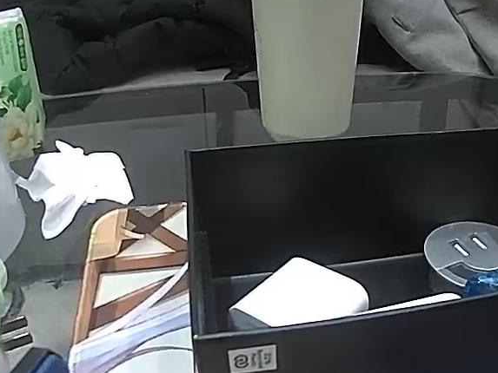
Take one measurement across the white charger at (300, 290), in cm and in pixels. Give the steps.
Actual size ≈ 4.9 cm
Edges: (239, 300), (357, 282)
Apparent size = √((357 − 239)² + (300 − 282)²) = 119 px
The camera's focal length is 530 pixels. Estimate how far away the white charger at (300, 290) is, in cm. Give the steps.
Distance from the camera = focal length × actual size / apparent size = 530 × 4.9 / 119 = 21.8 cm
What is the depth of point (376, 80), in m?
0.574
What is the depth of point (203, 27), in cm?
80.5
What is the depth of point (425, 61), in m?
0.839
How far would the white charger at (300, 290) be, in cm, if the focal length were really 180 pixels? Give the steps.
Distance from the camera = focal length × actual size / apparent size = 180 × 4.9 / 119 = 7.4 cm
